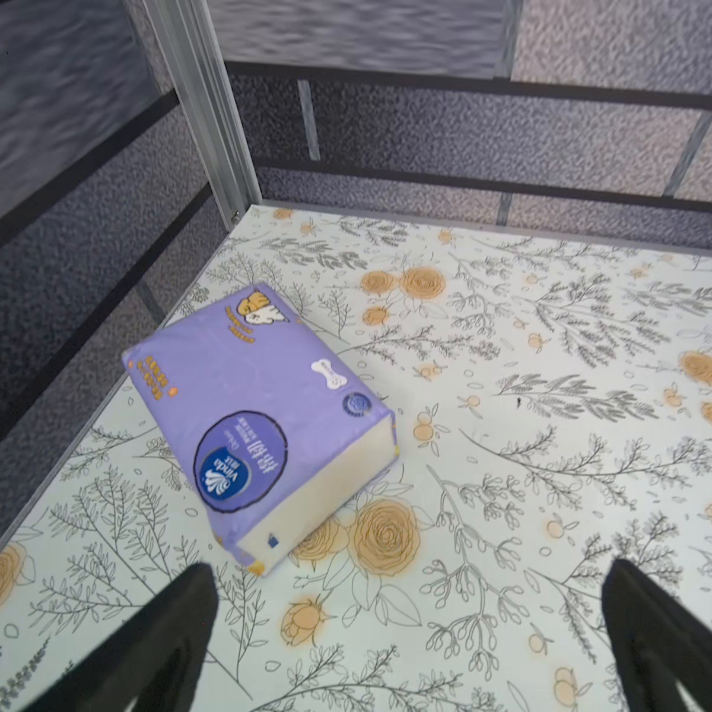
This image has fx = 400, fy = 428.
| the purple tissue packet seen at 258,418 side relative to gripper (left/right) | left |
| end effector advance needed to reach the purple tissue packet seen at 258,418 | 0.10 m |
